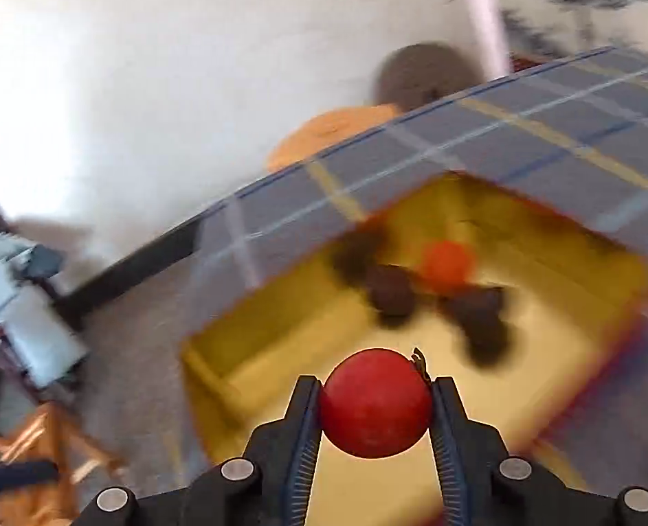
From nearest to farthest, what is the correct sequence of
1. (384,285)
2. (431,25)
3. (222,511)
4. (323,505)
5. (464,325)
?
(222,511)
(323,505)
(464,325)
(384,285)
(431,25)

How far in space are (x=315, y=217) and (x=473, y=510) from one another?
359mm

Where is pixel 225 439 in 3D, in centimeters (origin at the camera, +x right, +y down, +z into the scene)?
(-5.9, 10.1, 22.5)

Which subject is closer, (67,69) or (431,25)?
(67,69)

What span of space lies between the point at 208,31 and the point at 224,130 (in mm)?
407

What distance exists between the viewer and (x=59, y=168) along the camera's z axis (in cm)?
150.4

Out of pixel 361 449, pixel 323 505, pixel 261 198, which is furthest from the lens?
pixel 261 198

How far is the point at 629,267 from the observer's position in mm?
179

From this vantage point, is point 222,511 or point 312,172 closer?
point 222,511

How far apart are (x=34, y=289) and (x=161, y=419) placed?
24.70 inches

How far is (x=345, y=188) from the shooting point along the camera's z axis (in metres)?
0.431

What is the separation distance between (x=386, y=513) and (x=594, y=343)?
0.147 m

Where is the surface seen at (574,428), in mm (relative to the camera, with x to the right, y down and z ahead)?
(122, 82, 171)

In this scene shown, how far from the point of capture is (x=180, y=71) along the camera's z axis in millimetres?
1442

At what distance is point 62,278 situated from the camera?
1756mm

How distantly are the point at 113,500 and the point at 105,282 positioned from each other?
198.4 centimetres

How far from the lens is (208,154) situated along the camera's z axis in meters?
1.649

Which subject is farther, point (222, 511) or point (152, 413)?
point (152, 413)

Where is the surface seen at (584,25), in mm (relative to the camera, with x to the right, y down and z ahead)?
(833, -813, 1049)

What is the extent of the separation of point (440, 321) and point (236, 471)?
0.206m

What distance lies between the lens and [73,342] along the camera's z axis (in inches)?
46.74

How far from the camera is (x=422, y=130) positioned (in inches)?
18.74

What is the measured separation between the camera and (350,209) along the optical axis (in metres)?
0.397
